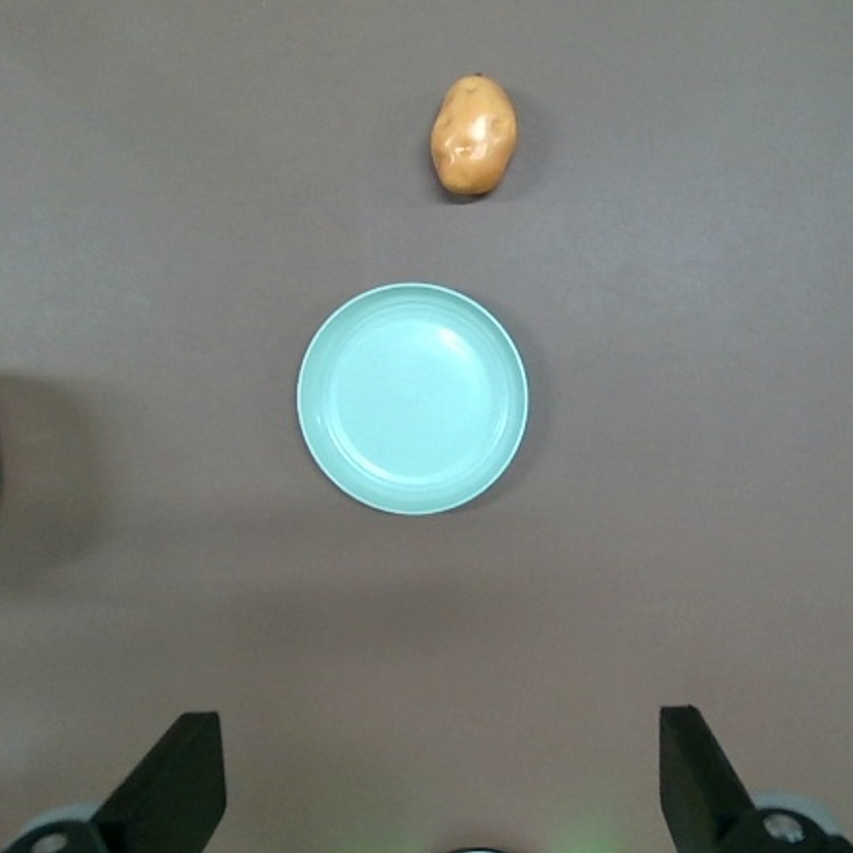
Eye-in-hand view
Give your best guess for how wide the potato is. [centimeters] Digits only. 6.6
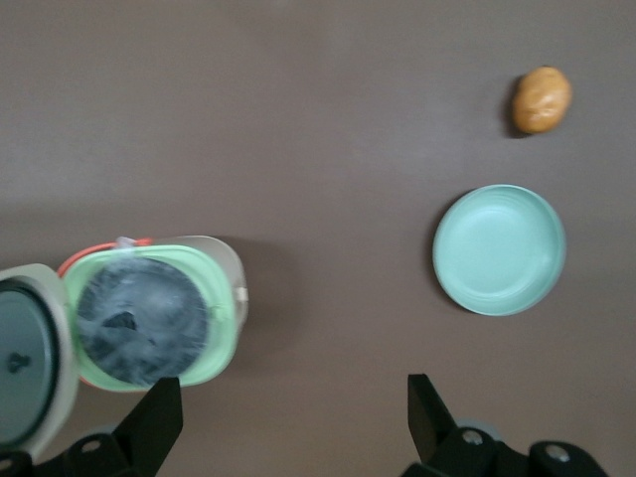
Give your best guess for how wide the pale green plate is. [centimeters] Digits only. 20.1
